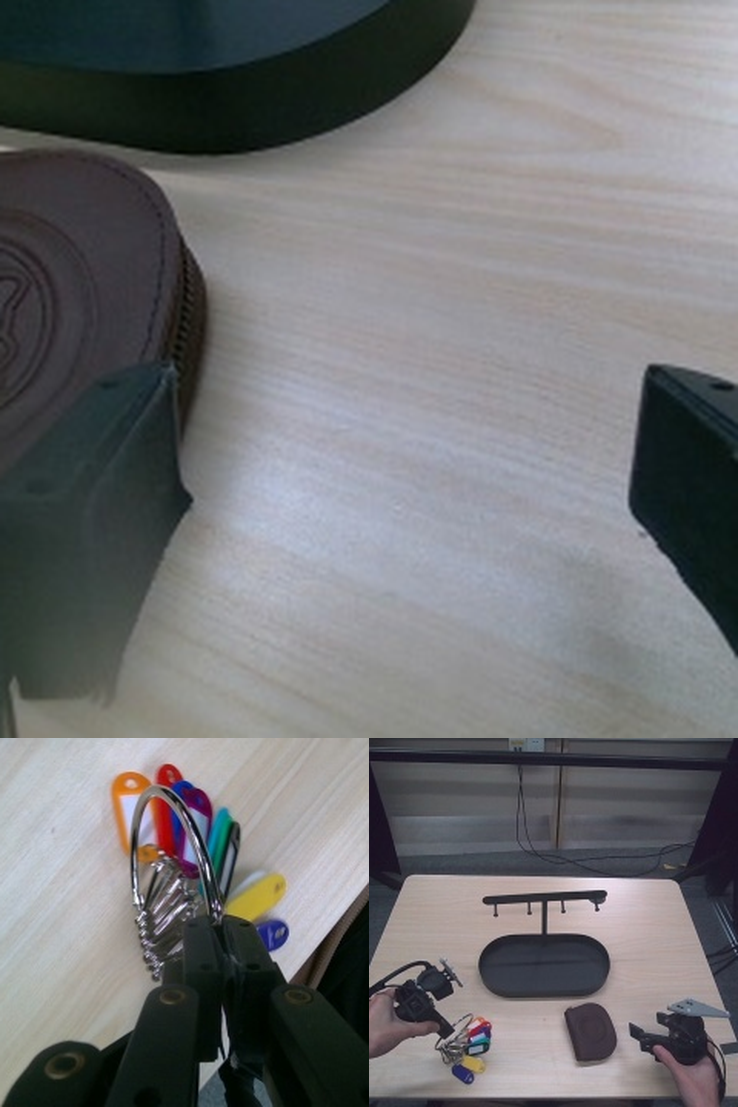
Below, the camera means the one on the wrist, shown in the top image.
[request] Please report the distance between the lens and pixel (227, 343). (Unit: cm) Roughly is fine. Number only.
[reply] 17
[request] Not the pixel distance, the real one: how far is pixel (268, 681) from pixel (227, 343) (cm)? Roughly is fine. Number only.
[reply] 8
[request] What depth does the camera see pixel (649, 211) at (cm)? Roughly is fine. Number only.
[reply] 17
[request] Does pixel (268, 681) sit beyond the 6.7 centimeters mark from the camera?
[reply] Yes
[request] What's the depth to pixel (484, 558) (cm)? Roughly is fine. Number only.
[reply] 14
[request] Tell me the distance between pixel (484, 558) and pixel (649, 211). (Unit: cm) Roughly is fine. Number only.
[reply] 10
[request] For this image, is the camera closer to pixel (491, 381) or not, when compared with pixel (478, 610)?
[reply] No
